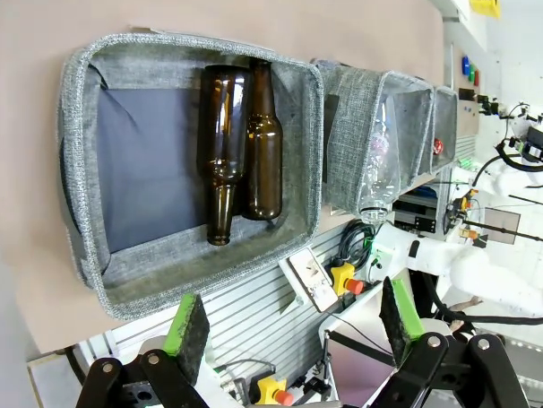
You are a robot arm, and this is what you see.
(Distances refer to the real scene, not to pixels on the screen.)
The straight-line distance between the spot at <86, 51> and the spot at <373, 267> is 102.7 cm.
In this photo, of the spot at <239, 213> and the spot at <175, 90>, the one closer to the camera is the spot at <175, 90>.
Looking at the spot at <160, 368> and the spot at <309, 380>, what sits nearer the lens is the spot at <160, 368>.
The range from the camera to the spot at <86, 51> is 17.4 cm.
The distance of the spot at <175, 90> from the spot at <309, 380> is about 94.4 cm.
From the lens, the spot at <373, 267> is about 103.6 cm away.
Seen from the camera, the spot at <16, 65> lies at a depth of 19.5 cm.
